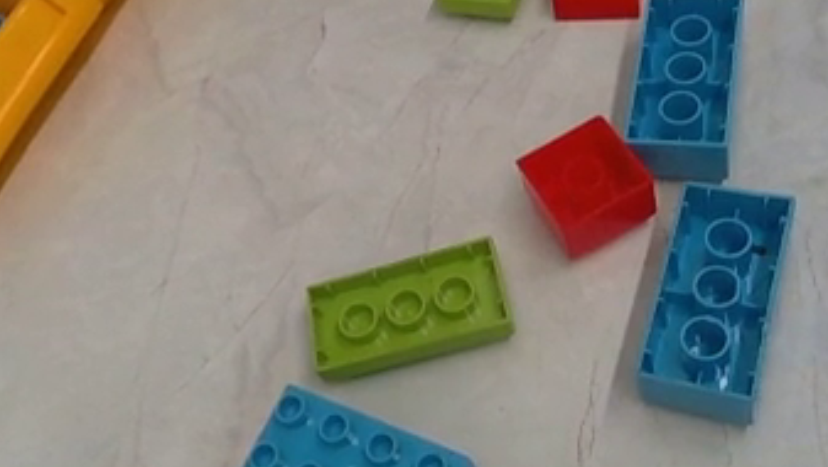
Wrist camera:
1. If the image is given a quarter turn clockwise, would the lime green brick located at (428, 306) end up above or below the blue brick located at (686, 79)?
above
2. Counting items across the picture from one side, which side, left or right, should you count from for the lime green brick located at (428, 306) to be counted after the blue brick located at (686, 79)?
right
